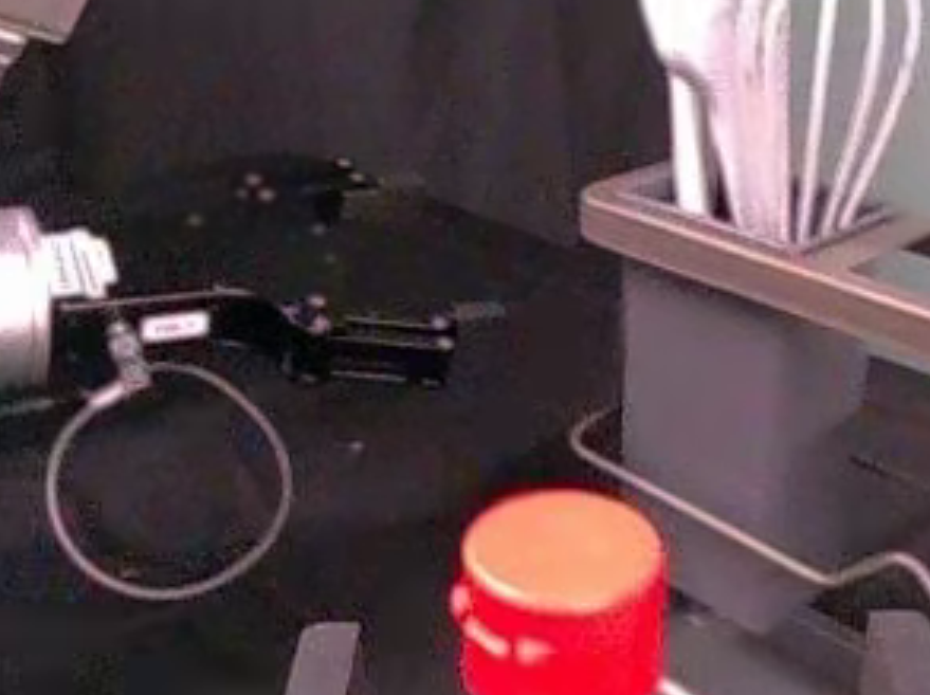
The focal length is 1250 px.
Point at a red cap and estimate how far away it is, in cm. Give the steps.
Pixel: (563, 591)
Edges: (452, 612), (664, 612)
Span in the image = 664 - 452 = 212 px
True span ≈ 3.0 cm
Distance from the camera = focal length * true span / span in the image = 1250 * 3.0 / 212 = 17.7 cm
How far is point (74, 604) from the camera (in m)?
0.435
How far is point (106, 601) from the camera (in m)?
0.437
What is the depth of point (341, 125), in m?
0.950
